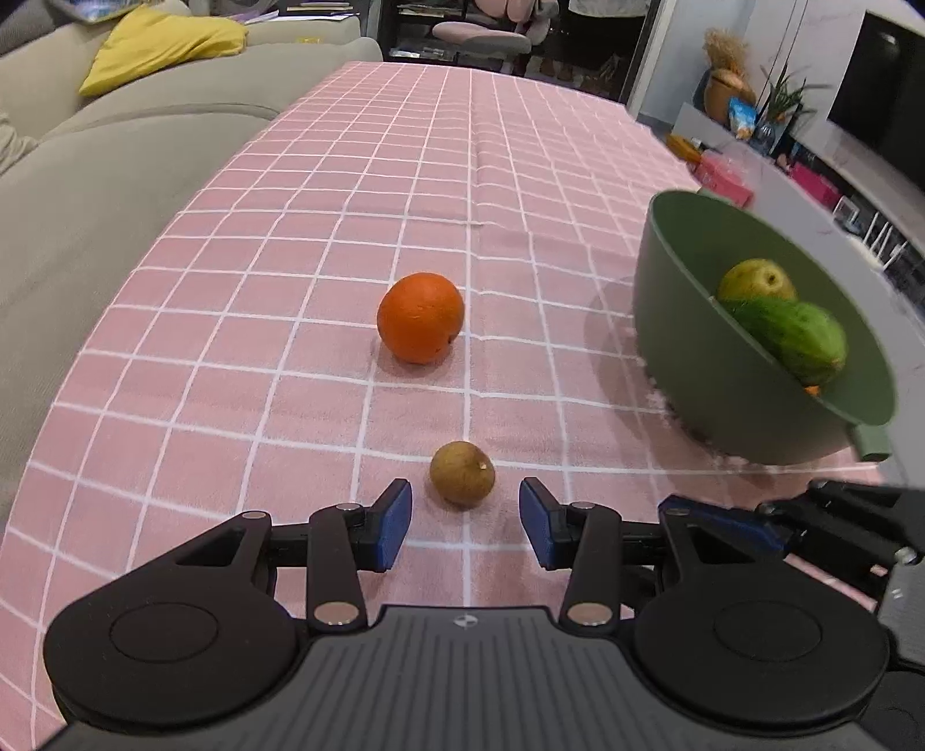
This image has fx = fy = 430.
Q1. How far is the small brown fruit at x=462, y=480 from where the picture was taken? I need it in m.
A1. 0.159 metres

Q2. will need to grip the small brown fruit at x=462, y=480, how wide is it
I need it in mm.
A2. 26 millimetres

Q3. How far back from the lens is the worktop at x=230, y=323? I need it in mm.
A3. 212 millimetres

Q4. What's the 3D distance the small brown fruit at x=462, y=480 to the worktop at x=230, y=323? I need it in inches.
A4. 6.1 inches

